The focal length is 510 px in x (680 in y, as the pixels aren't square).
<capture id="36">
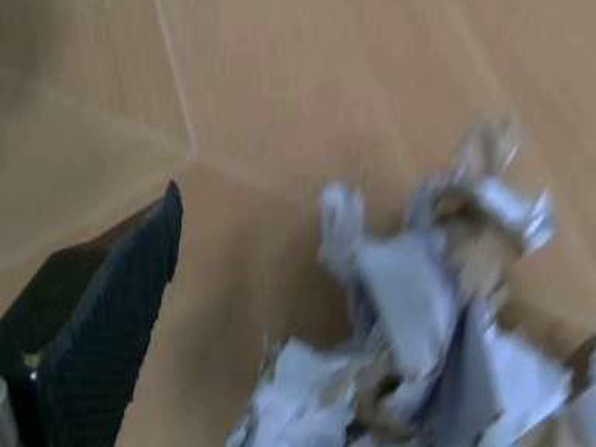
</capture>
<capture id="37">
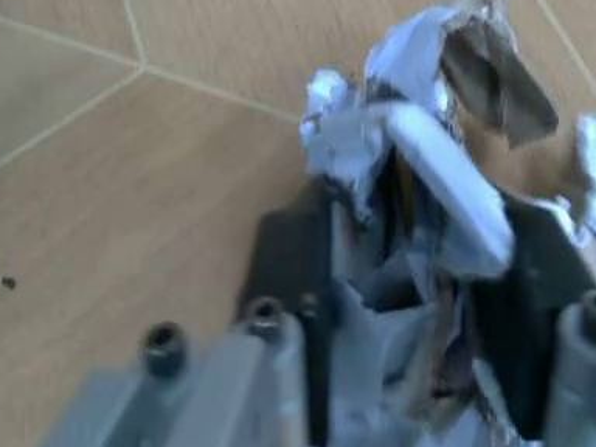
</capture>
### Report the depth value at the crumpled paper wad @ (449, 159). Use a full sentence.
The camera sees the crumpled paper wad @ (449, 159) at a depth of 0.112 meters.

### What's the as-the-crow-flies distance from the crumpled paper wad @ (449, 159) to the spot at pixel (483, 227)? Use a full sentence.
From the crumpled paper wad @ (449, 159) to the spot at pixel (483, 227) it is 0.014 meters.

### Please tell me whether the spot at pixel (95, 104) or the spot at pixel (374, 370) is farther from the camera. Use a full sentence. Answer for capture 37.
When the spot at pixel (95, 104) and the spot at pixel (374, 370) are compared by camera distance, the farther is the spot at pixel (95, 104).

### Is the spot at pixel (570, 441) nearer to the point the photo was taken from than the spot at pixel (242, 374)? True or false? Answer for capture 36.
true

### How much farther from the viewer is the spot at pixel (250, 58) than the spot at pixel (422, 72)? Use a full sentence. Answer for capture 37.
The spot at pixel (250, 58) sits deeper in the scene than the spot at pixel (422, 72), by 0.087 meters.

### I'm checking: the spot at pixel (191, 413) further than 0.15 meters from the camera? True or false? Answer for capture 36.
true

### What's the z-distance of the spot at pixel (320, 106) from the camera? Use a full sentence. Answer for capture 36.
Along the camera's viewing axis, the spot at pixel (320, 106) is 0.262 meters out.

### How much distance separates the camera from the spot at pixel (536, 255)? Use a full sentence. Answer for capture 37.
The distance from the camera to the spot at pixel (536, 255) is 0.101 meters.

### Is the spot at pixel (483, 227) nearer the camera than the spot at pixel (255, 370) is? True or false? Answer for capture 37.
false

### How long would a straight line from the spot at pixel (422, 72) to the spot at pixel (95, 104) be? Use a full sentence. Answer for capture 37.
Taking depth into account, the spot at pixel (422, 72) and the spot at pixel (95, 104) are 0.144 meters apart.

